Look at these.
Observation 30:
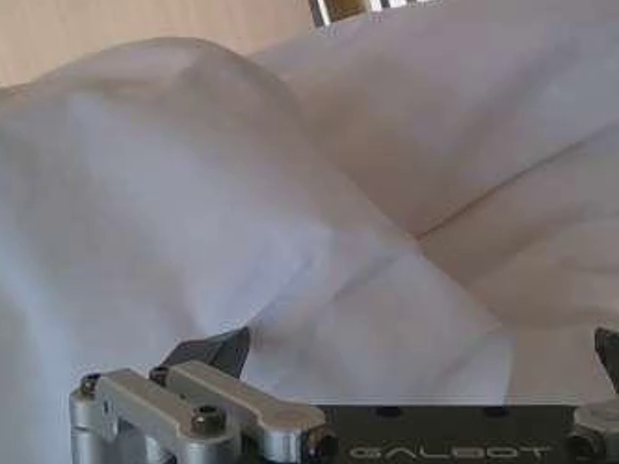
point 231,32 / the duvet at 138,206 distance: 146.1 inches.
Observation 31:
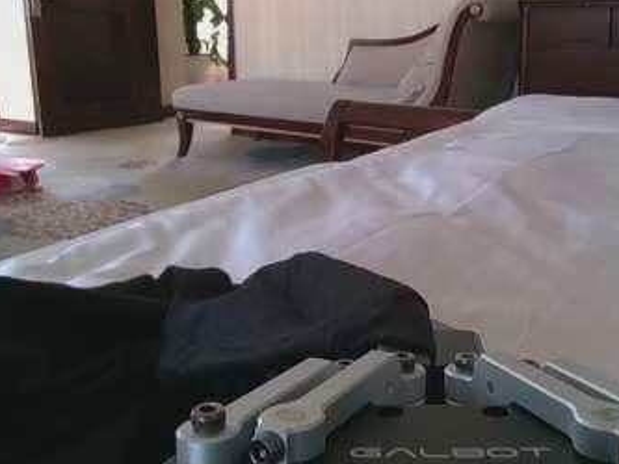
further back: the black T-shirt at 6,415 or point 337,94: Point 337,94.
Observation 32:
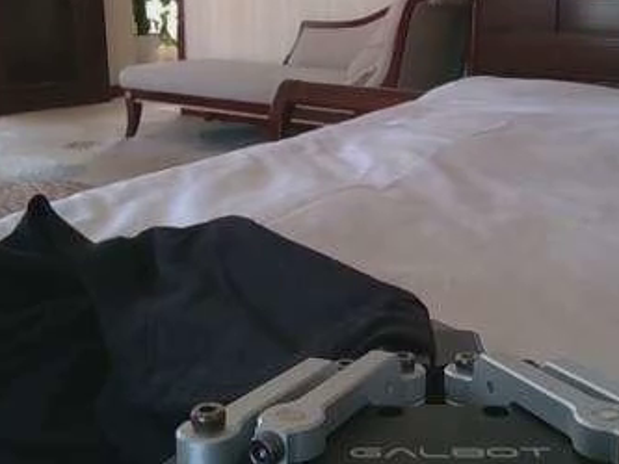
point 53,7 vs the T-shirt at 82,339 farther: Point 53,7.
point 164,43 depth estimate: 200.5 inches.
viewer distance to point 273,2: 166.5 inches.
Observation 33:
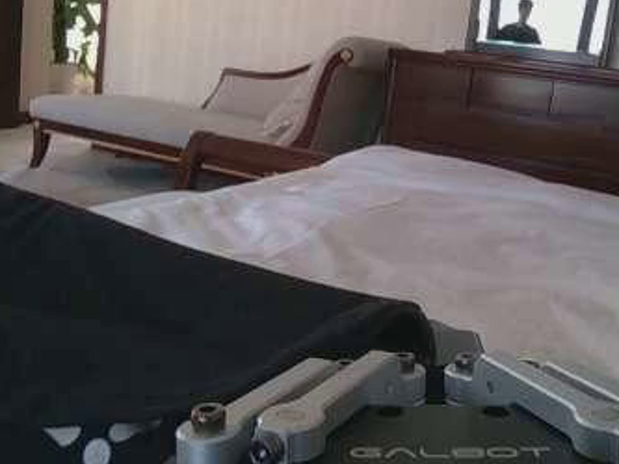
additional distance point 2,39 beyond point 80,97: 37.4 inches.
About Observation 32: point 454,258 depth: 22.8 inches.
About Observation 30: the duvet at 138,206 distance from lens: 9.8 inches.
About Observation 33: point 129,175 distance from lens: 161.9 inches.
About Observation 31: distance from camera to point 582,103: 56.0 inches.
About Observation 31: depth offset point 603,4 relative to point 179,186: -27.2 inches.
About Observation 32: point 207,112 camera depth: 154.3 inches.
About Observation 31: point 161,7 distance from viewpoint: 203.3 inches.
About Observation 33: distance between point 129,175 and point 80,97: 19.1 inches.
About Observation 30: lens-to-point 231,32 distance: 149.4 inches.
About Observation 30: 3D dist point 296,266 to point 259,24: 146.0 inches.
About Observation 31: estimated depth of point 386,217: 28.9 inches.
